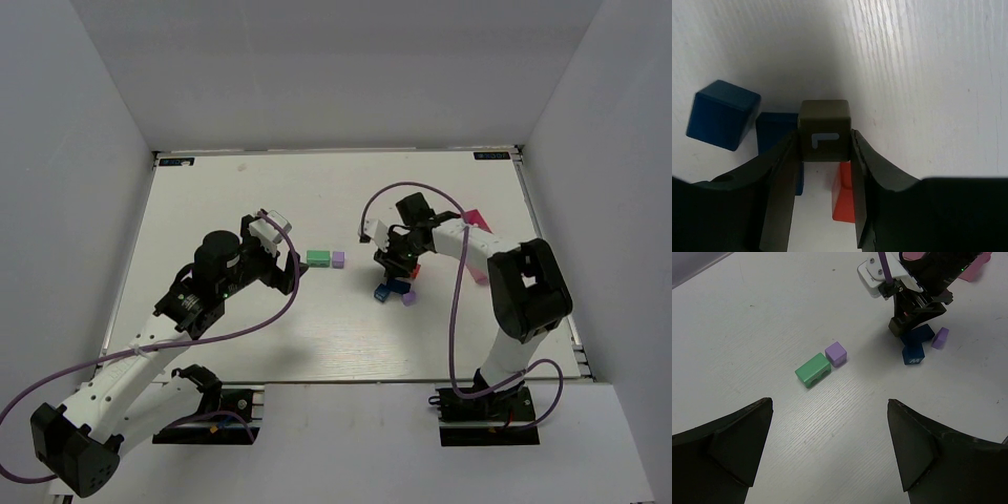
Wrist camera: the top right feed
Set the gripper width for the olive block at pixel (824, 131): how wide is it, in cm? 2.9 centimetres
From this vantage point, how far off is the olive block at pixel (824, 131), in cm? 13.3 centimetres
